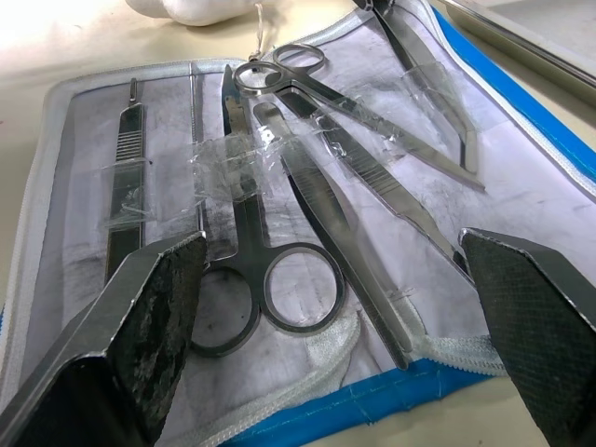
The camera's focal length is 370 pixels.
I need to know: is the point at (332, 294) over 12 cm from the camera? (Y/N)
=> N.
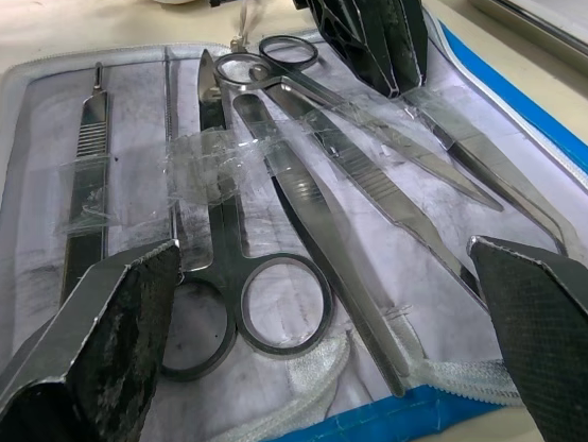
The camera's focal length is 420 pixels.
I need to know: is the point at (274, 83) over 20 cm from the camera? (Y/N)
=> N.
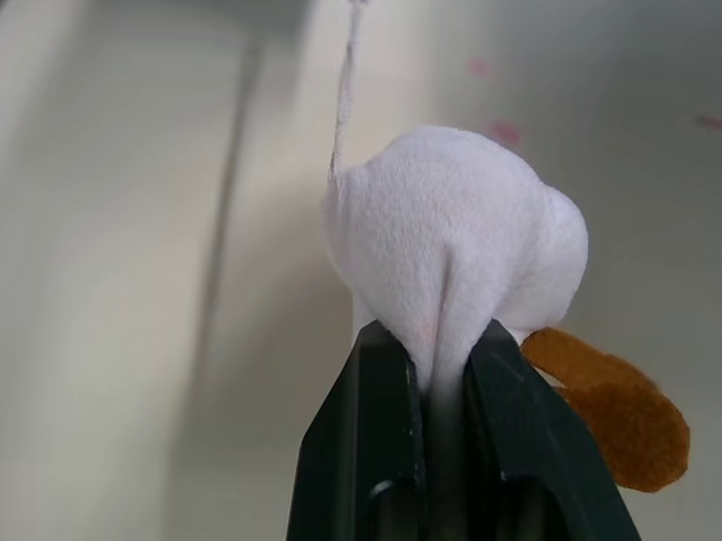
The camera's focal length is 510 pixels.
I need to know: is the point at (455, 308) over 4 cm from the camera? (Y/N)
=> Y.
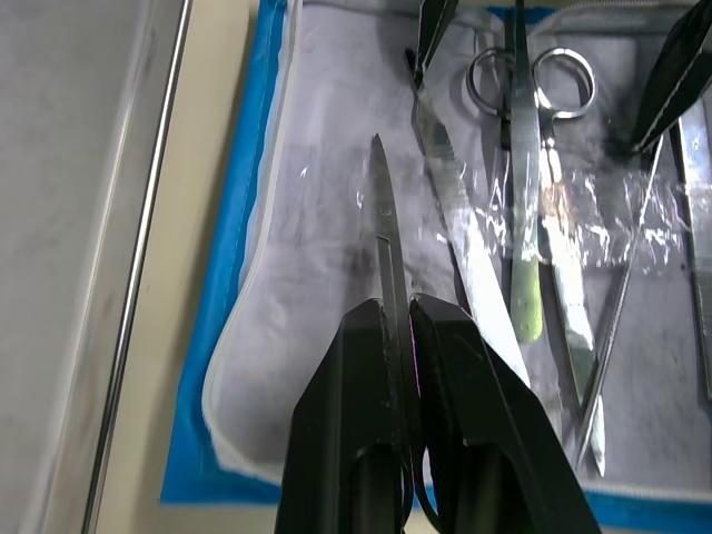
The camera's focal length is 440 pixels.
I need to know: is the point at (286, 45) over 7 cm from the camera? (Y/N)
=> Y.
